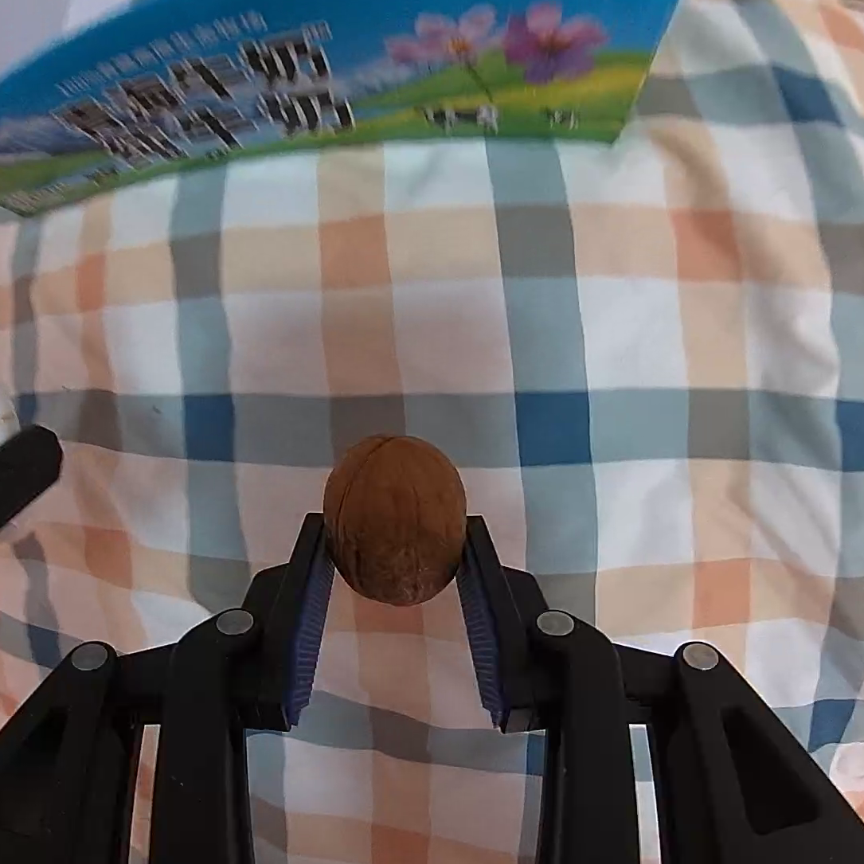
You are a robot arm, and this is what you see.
The width across the brown ball at x=394, y=496 works out to 1.3 inches.
